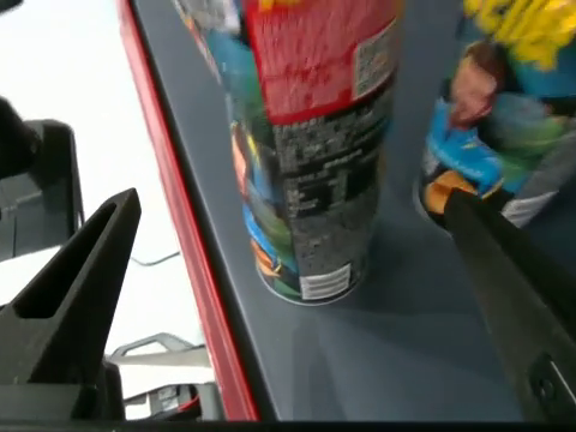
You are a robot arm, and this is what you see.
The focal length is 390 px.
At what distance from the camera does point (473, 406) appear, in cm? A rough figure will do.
19

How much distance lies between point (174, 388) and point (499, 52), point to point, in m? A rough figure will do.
0.97

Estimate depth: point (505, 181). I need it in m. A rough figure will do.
0.19

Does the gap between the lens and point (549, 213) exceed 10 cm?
Yes

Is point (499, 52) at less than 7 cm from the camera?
No

